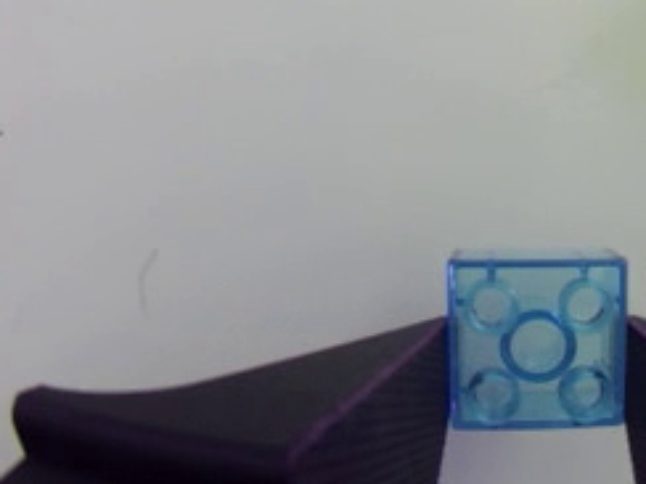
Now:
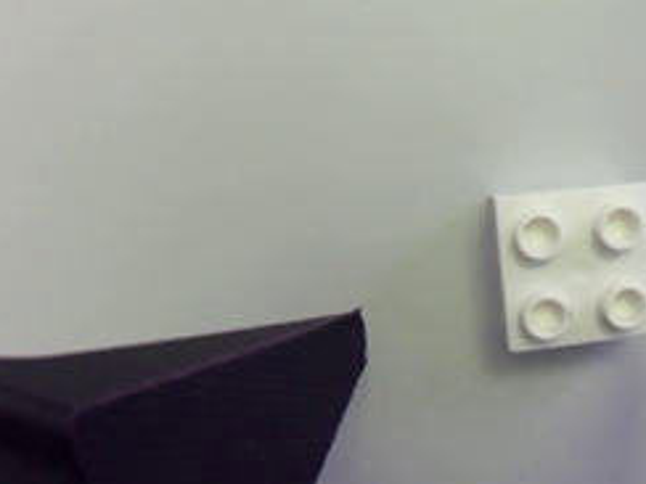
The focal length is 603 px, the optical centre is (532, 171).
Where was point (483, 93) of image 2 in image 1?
out of view
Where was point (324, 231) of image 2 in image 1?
out of view
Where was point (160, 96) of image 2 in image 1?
out of view
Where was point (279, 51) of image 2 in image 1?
out of view
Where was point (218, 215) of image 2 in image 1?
out of view
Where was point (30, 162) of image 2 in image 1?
out of view
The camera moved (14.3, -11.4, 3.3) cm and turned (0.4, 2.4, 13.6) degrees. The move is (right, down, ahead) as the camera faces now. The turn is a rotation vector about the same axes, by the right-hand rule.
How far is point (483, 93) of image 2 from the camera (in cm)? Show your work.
In image 1: out of view, so can't triangulate
Estimated depth ≈ 13.4 cm
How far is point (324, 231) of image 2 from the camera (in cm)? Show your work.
In image 1: out of view, so can't triangulate
Estimated depth ≈ 13.0 cm
